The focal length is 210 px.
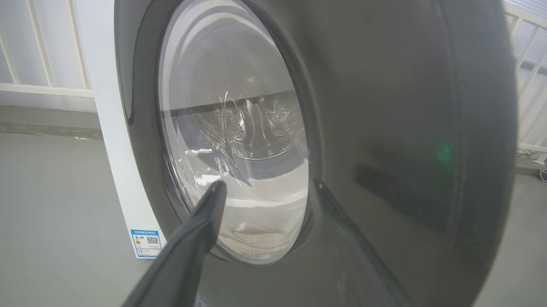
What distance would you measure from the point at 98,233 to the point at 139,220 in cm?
26.4

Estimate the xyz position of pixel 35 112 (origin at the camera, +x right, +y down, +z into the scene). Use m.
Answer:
(-1.287, -0.191, 1.084)

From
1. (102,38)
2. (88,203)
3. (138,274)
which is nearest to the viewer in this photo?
(102,38)

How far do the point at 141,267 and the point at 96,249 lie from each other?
157mm

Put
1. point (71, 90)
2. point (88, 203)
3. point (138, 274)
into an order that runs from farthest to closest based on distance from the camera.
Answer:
point (71, 90), point (88, 203), point (138, 274)

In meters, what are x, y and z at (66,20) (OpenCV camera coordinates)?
(-0.924, -0.575, 0.894)

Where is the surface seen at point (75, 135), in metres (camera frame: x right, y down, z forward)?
(-1.031, -0.063, 1.076)

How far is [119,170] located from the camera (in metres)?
0.43

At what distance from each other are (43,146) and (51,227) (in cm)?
60.8

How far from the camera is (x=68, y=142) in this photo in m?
1.04

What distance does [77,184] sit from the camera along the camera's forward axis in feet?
2.58

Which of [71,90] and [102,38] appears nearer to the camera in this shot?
[102,38]

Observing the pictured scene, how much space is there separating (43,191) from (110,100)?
2.297 feet

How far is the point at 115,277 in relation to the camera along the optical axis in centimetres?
51.9

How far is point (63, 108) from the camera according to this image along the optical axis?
3.704 feet

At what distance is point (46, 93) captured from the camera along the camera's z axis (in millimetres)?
1025

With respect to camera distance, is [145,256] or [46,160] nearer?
[145,256]

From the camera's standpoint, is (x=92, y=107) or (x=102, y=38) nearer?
(x=102, y=38)

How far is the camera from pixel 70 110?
114.2 cm

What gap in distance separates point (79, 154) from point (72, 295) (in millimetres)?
737

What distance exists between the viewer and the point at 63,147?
99.7 cm

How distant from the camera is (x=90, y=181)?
0.81 meters

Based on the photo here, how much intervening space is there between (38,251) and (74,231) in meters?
0.09
